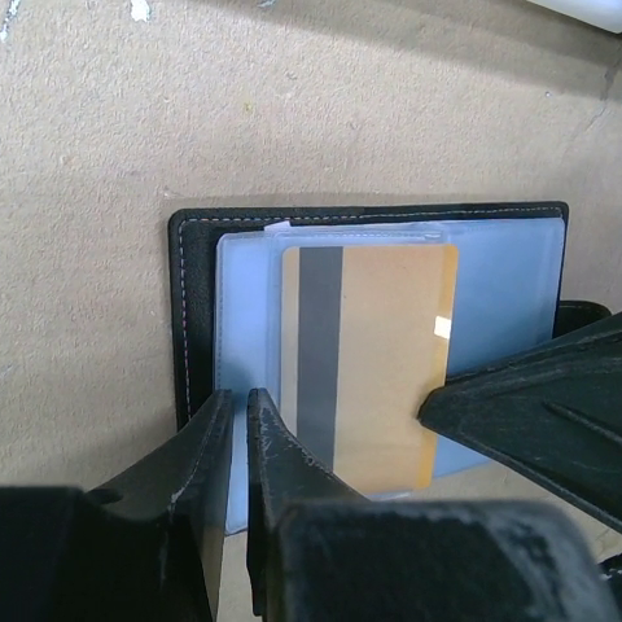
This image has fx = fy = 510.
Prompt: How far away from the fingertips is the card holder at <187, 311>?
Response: 3.0 cm

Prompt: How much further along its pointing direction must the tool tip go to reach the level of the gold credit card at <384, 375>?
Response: 1.4 cm

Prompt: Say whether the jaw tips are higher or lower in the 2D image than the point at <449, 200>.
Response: Lower

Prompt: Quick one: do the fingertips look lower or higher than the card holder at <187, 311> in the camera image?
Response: Lower

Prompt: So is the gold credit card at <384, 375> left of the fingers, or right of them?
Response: Right

